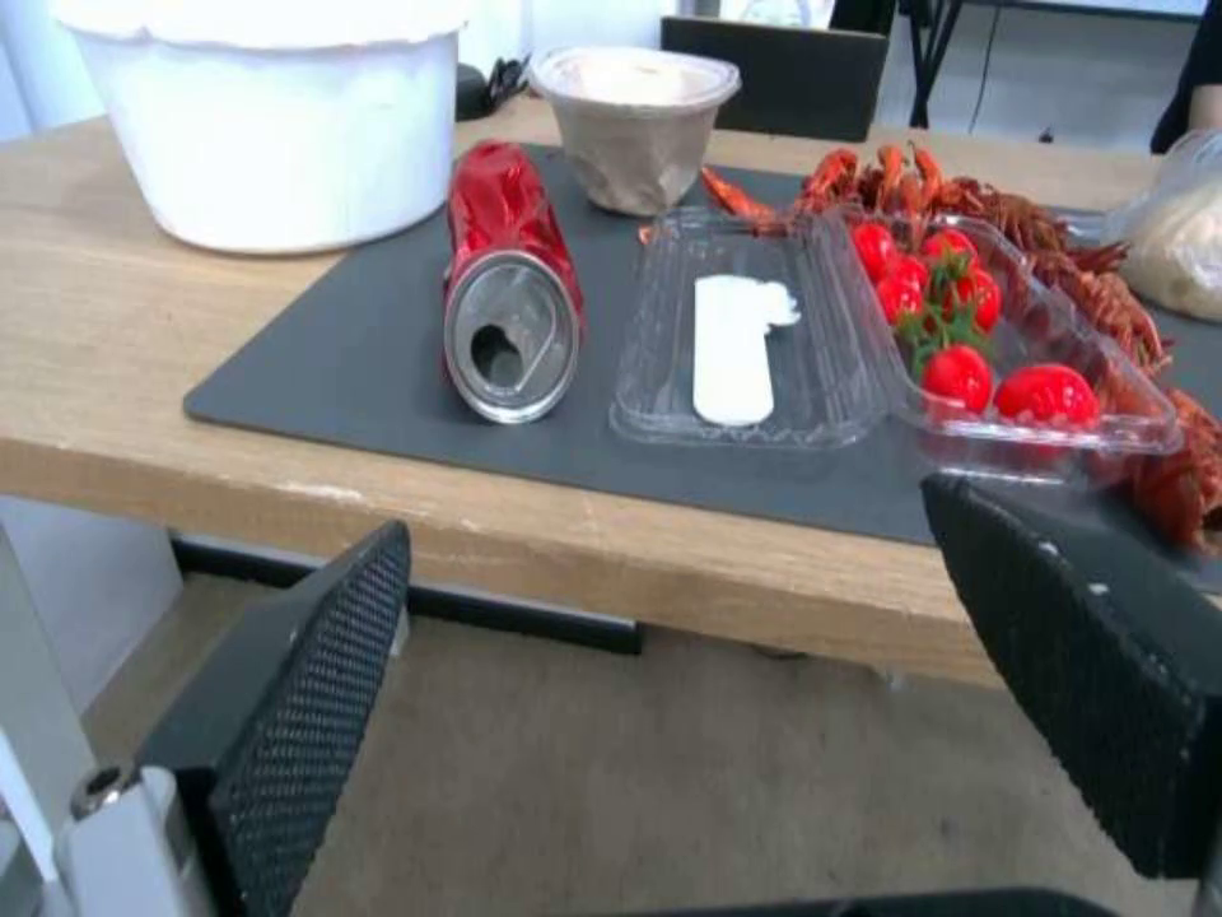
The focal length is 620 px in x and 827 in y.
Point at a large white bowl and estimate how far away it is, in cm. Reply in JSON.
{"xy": [281, 125], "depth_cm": 32.8}
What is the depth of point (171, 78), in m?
0.311
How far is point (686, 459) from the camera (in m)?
0.246
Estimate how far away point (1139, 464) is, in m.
0.225
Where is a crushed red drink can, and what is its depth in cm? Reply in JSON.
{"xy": [511, 339], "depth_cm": 24.7}
